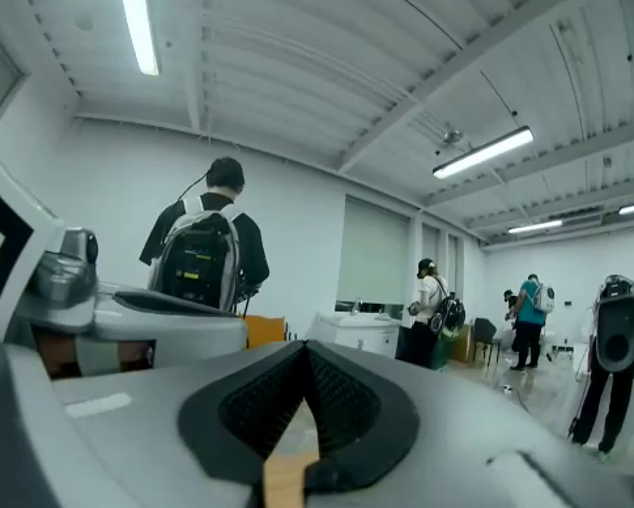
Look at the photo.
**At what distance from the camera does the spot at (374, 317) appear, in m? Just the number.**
2.49

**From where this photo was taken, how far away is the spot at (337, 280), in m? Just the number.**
2.58

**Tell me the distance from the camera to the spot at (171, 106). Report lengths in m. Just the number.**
1.59

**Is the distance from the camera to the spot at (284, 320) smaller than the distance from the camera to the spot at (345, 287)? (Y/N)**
Y

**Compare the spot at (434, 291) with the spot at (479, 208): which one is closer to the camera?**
spot at (434, 291)

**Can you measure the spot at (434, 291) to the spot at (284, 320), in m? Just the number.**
1.60

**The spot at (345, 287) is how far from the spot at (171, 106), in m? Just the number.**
3.18

